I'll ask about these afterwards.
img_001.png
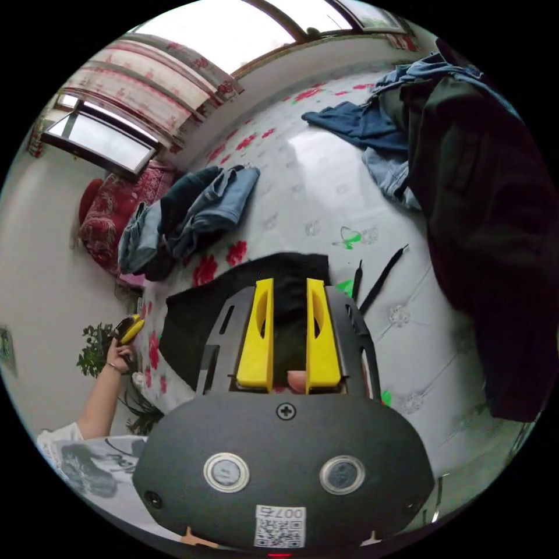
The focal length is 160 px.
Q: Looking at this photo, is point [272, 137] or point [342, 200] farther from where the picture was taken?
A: point [272, 137]
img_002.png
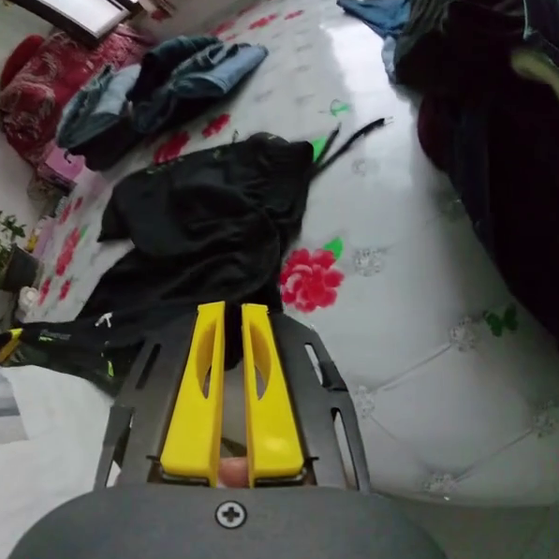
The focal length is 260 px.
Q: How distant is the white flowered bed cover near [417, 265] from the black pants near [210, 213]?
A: 11.2 inches
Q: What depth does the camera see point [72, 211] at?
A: 34.6 inches
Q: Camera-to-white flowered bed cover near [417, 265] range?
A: 10.0 inches
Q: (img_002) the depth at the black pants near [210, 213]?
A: 15.2 inches
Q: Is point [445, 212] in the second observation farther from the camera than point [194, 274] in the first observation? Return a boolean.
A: false
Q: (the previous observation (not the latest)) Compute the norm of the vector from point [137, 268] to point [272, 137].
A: 32.8 inches
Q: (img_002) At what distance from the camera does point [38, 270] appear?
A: 33.0 inches
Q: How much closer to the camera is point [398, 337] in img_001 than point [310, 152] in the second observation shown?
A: 6.5 inches
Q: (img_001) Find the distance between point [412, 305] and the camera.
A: 7.5 inches
